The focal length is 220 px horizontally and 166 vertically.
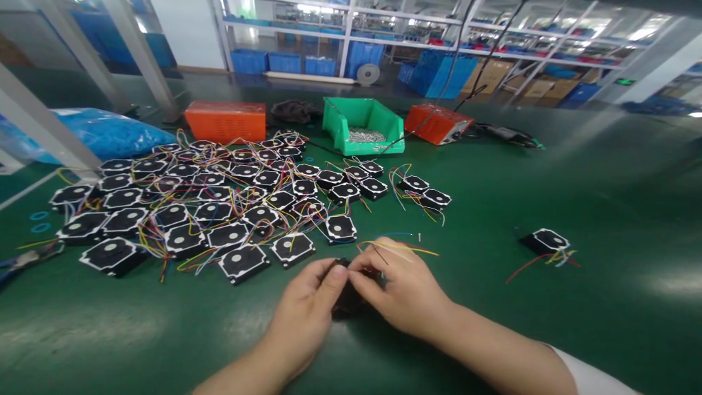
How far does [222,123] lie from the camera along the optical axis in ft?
1.481

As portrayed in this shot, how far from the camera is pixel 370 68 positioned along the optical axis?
3.601 m

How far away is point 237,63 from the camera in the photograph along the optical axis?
365.3 cm

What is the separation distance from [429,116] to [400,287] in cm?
63.4

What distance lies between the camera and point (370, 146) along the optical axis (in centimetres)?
50.2

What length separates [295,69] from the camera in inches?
147.52

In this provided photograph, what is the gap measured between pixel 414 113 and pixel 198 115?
578 mm

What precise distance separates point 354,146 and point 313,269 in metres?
0.349

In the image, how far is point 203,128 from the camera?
45.6 centimetres

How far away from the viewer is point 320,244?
1.114 feet

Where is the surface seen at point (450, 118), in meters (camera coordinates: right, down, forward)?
(0.278, -0.293, 0.602)

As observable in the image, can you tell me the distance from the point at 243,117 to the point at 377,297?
50.5 cm

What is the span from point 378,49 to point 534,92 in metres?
4.086

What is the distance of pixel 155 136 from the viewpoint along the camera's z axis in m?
0.426

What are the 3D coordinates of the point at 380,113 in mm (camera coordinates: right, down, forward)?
(82, -309, 579)

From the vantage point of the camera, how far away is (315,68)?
3786 millimetres

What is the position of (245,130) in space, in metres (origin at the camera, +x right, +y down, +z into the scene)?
(-0.250, -0.211, 0.478)

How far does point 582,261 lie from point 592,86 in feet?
31.975
